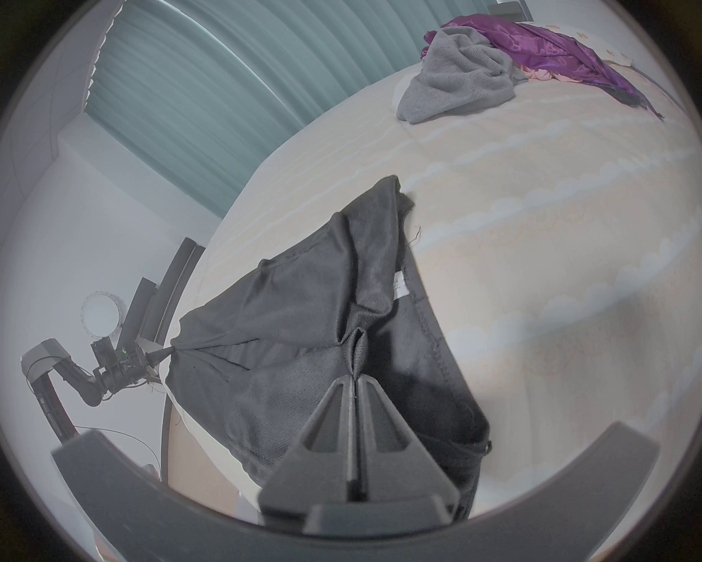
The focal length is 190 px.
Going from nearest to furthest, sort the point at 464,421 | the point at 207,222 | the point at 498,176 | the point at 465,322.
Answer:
the point at 464,421, the point at 465,322, the point at 498,176, the point at 207,222

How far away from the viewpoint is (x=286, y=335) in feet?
0.460

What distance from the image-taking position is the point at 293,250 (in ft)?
0.671

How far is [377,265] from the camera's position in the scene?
0.132m

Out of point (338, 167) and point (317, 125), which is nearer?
point (338, 167)

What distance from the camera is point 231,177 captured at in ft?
5.274

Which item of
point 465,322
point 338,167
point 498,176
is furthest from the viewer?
point 338,167

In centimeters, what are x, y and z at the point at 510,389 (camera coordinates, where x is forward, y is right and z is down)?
(6.6, 7.6, 5.1)

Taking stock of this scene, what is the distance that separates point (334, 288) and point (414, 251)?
0.063 m

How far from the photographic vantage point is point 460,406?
75mm

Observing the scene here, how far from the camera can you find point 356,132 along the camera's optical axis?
0.335 meters

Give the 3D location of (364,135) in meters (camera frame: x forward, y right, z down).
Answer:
(0.300, 0.026, -0.272)

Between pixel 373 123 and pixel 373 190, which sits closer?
pixel 373 190

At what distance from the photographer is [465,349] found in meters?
0.088

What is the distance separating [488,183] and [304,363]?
7.64 inches

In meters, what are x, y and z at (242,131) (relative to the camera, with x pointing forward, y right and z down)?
(1.207, -0.917, -1.268)

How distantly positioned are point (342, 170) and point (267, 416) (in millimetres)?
315

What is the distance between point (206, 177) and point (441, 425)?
249.4 centimetres

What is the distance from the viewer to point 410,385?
0.095 m

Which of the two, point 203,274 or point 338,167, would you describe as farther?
point 203,274

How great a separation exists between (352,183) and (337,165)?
0.093 meters

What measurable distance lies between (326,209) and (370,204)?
101 millimetres

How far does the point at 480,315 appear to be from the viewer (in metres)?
0.090
